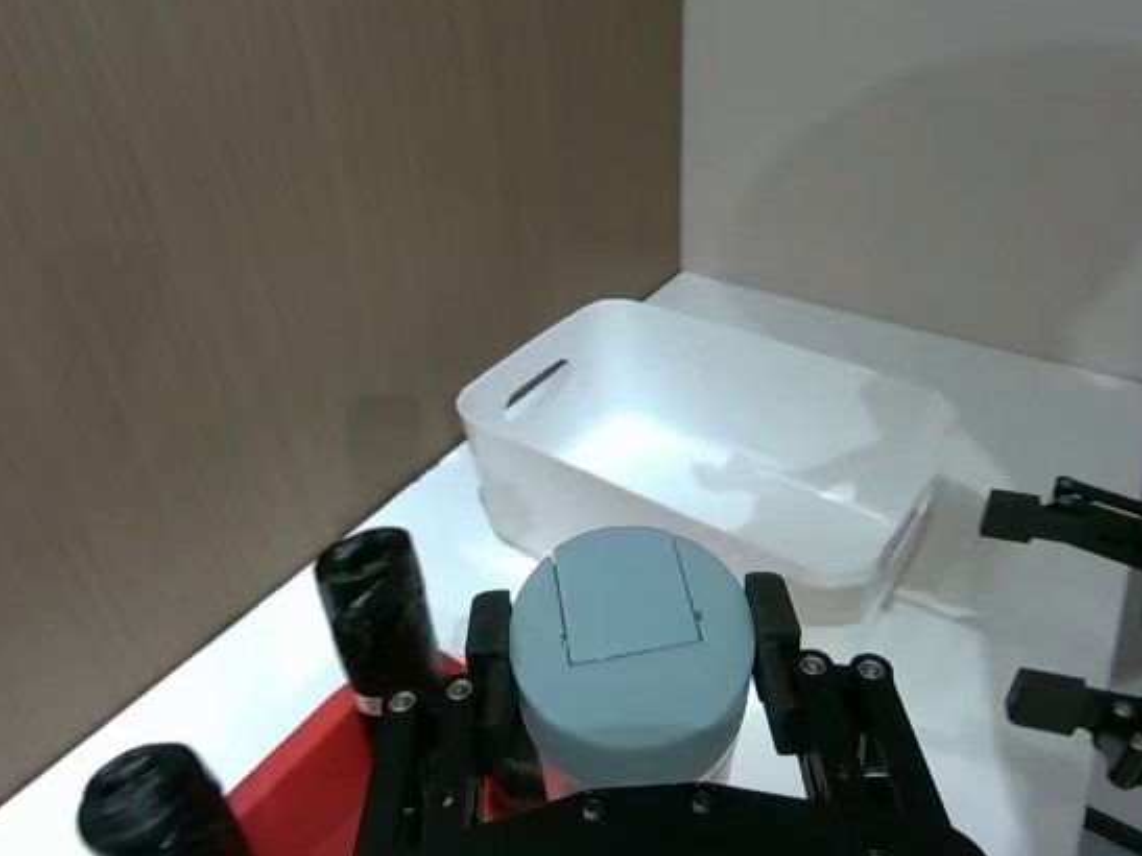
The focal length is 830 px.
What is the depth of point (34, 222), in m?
0.399
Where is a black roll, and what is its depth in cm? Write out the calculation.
Pixel: (155, 804)
Endpoints: (82, 800), (224, 800)
Size in the image = 224 - 82 = 142 px
True size ≈ 4.9 cm
Distance from the camera = focal length · true size / size in the image = 830 · 4.9 / 142 = 28.6 cm
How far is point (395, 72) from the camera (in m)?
0.555
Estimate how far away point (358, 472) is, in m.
0.628
